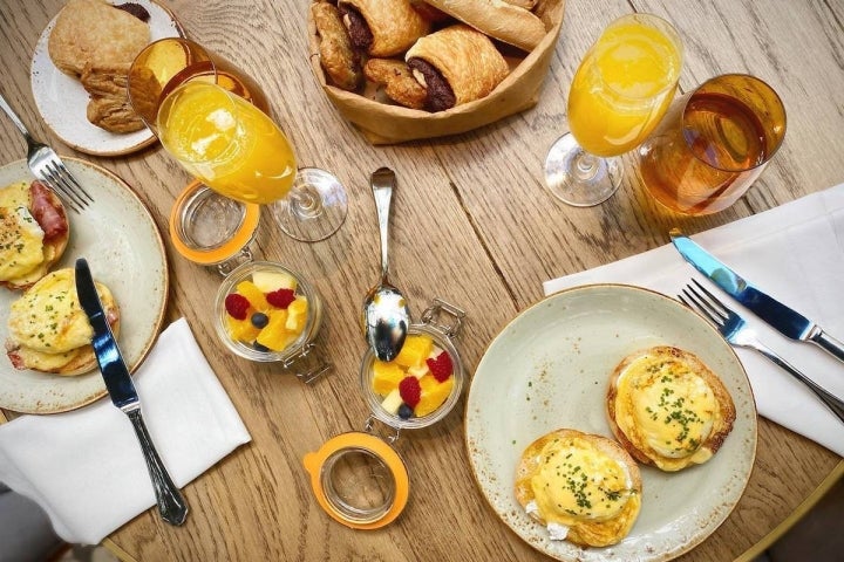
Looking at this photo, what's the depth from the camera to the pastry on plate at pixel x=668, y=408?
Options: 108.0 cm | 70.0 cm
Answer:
70.0 cm
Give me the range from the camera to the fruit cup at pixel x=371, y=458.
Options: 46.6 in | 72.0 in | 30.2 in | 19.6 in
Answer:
30.2 in
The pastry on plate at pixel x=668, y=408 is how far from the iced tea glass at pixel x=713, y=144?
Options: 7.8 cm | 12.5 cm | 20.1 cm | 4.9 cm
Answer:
20.1 cm
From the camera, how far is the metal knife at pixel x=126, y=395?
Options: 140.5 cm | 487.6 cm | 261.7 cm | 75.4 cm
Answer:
75.4 cm
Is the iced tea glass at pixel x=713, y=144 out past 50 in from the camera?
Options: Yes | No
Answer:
No
